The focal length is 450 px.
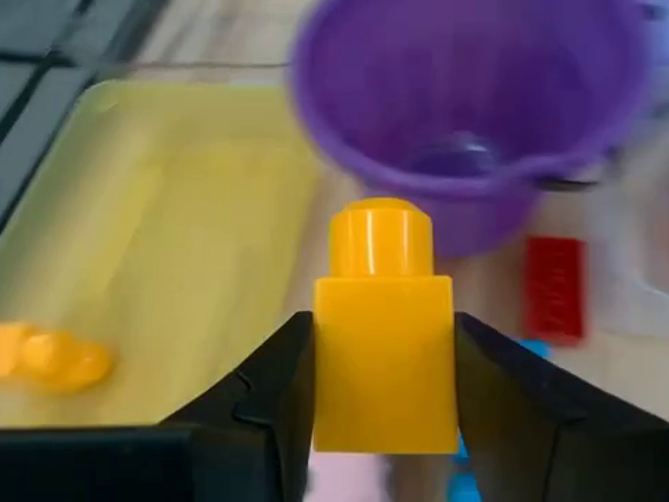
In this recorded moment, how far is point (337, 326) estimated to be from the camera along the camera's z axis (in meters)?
0.100

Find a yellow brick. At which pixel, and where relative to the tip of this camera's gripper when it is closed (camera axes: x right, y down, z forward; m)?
(382, 342), offset (-0.002, 0.000, -0.011)

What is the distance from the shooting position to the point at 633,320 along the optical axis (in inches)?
10.55

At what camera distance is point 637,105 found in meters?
0.177

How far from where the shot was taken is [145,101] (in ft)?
1.193

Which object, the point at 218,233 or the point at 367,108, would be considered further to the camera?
the point at 218,233

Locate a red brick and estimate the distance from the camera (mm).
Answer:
(552,285), 267 mm

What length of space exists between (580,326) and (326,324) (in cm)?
21.0

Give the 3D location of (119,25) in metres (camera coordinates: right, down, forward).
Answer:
(-0.214, -0.224, 0.452)

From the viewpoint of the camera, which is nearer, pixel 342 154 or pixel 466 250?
pixel 342 154

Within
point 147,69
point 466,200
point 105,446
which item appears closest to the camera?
point 105,446

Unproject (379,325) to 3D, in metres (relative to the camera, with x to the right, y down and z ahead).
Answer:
(0.010, 0.016, 0.099)

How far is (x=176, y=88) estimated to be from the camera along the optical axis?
34.5cm

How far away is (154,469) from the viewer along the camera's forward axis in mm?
35

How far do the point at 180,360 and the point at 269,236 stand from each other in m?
0.108

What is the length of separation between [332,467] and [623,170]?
0.280 meters

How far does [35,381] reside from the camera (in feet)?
0.885

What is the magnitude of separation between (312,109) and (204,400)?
0.170m

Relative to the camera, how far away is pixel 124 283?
34.7 cm
